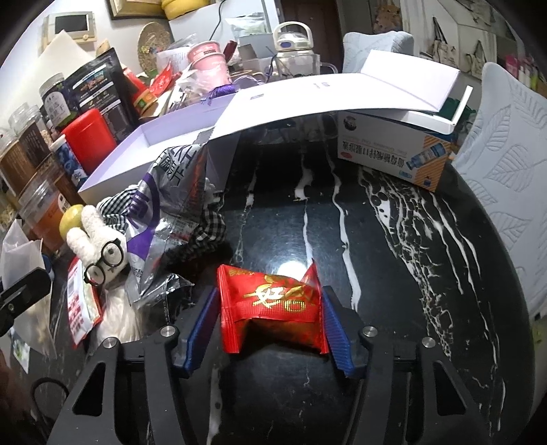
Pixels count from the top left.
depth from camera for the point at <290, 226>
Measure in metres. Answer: 0.170
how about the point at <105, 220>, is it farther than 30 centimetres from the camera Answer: No.
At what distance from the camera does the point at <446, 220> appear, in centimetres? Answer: 14.2
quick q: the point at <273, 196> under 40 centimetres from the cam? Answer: Yes.
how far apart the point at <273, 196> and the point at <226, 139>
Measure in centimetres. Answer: 9.8
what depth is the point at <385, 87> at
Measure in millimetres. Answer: 184
